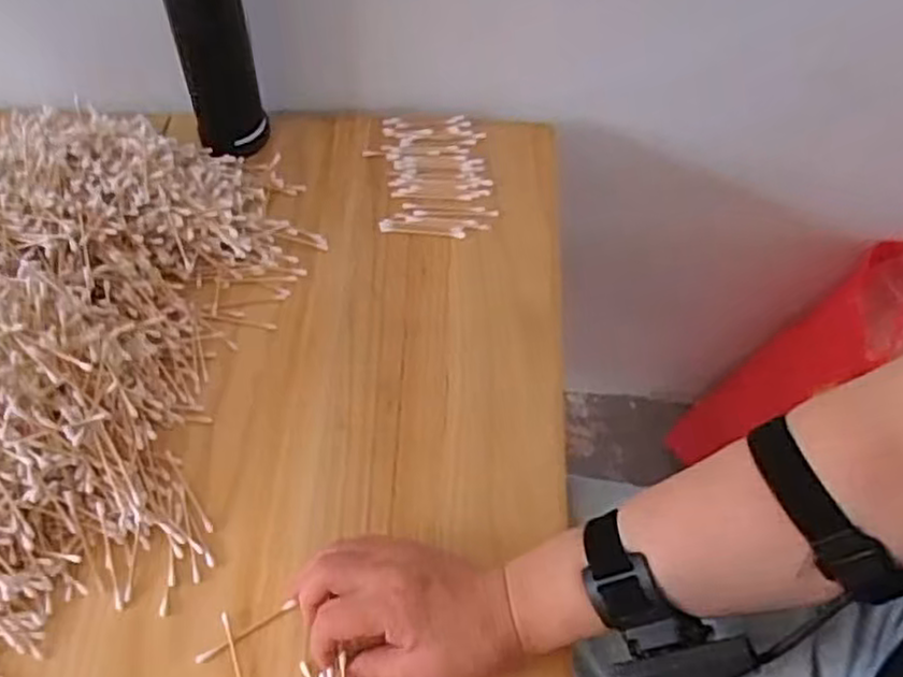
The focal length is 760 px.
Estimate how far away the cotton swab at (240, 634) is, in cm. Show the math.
Edges: (195, 663), (295, 599)
Physical size ≈ 7.8 cm
Size in pixels = √((295 − 195)² + (663 − 599)²) = 119 px
Distance = focal length × physical size / size in pixels = 760 × 7.8 / 119 = 49.8 cm
